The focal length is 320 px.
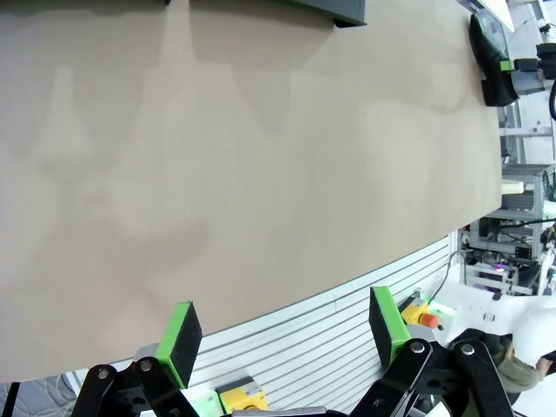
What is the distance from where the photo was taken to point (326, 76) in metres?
0.405

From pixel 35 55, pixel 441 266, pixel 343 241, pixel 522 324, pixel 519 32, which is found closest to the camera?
pixel 35 55

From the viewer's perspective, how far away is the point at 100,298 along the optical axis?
28.2 centimetres

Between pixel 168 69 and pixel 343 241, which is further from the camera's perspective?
pixel 343 241

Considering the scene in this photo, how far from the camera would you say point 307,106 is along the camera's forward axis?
0.393 metres

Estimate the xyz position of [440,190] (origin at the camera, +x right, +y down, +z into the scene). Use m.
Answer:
(0.325, -0.046, 0.578)

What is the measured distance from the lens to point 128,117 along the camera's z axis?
282 mm

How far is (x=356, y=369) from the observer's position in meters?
0.704

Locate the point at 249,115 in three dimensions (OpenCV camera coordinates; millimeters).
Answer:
(-33, -114, 352)

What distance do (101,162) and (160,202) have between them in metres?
0.074

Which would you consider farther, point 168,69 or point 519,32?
point 519,32

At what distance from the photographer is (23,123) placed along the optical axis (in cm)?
22.4

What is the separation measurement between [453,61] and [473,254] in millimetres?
2517

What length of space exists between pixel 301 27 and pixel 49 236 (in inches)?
15.52

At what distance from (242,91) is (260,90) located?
23 mm

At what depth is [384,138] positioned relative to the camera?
47.5 cm

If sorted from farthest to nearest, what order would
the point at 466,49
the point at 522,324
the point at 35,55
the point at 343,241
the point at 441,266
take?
the point at 441,266, the point at 466,49, the point at 522,324, the point at 343,241, the point at 35,55

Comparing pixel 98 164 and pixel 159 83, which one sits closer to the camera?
pixel 98 164

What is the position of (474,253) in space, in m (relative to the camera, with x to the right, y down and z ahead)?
(1.834, 0.371, 2.541)

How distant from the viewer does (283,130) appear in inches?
14.85

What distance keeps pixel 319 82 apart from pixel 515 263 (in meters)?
2.828

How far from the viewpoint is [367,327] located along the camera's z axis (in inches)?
27.70

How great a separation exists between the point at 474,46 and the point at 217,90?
2.495ft
